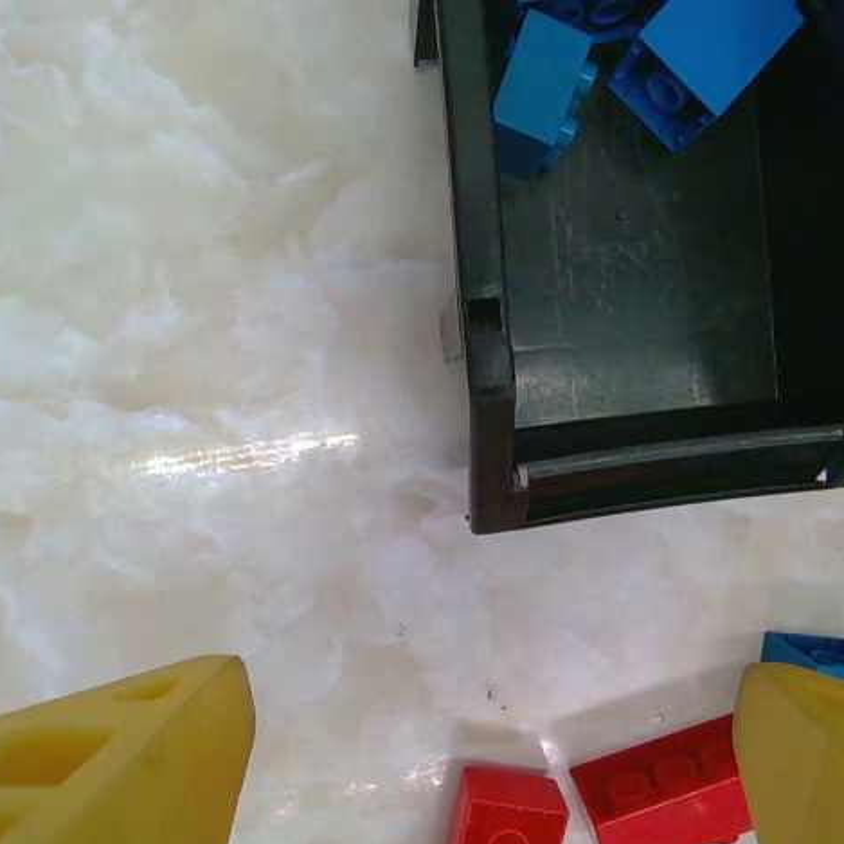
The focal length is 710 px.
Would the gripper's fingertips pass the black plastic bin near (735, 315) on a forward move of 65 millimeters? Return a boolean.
false
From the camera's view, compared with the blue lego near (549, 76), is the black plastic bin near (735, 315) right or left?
right
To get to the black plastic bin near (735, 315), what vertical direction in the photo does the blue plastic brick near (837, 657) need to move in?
up
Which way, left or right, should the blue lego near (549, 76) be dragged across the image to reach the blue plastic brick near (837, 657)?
right
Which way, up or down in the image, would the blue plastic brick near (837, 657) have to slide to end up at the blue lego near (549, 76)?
up
